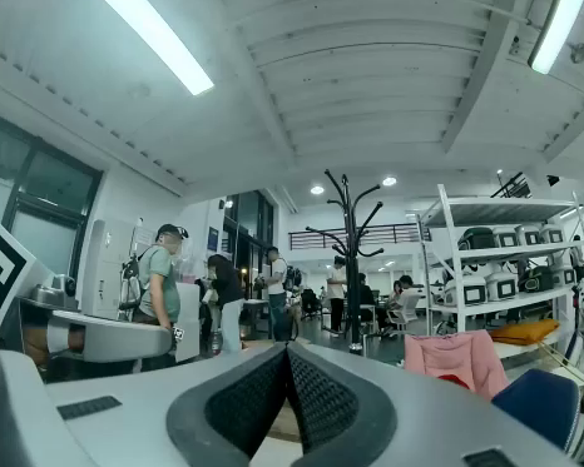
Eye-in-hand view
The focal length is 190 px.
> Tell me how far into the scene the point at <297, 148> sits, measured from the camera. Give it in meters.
about 2.27 meters
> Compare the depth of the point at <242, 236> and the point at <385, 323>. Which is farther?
the point at <242, 236>
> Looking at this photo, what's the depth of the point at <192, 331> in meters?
about 2.19 meters
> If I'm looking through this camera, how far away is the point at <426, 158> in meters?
about 1.98 meters
